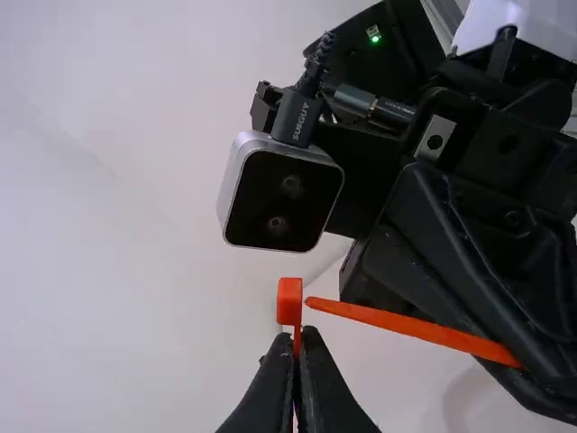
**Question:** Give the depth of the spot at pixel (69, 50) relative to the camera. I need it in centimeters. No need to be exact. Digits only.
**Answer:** 75

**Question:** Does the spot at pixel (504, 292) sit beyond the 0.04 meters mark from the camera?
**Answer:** yes

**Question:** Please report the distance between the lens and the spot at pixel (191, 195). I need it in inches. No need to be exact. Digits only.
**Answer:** 35

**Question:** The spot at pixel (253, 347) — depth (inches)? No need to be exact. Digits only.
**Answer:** 30

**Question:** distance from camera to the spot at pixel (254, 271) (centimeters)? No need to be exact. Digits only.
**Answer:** 97

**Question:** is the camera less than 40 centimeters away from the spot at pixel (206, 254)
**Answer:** no

